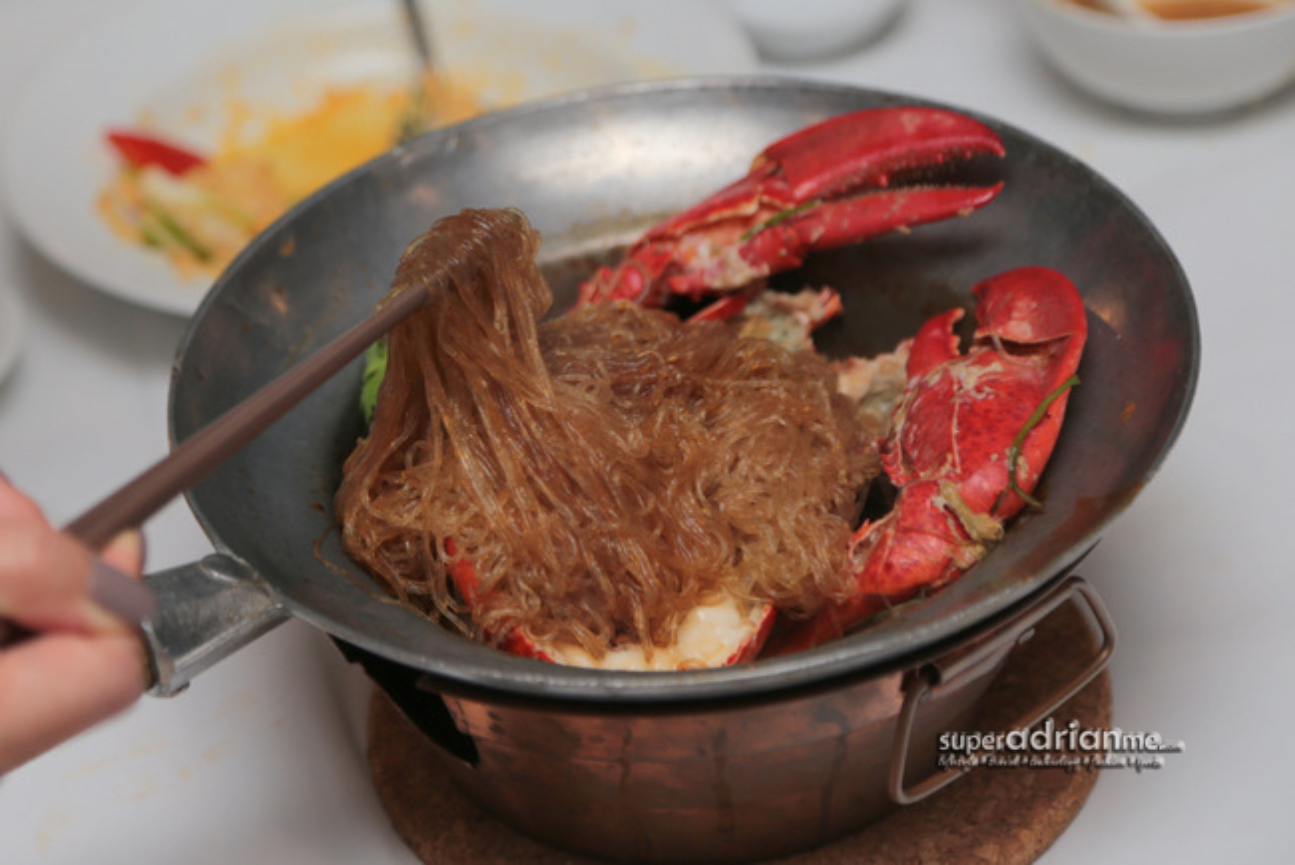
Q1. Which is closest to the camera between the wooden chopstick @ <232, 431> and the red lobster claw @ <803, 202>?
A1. wooden chopstick

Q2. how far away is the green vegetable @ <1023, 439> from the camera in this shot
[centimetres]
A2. 44.8

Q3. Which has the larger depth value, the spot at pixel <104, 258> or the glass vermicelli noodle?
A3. spot at pixel <104, 258>

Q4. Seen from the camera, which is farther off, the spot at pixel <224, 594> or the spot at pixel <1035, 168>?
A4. spot at pixel <1035, 168>

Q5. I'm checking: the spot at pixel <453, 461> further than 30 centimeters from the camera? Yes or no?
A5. Yes

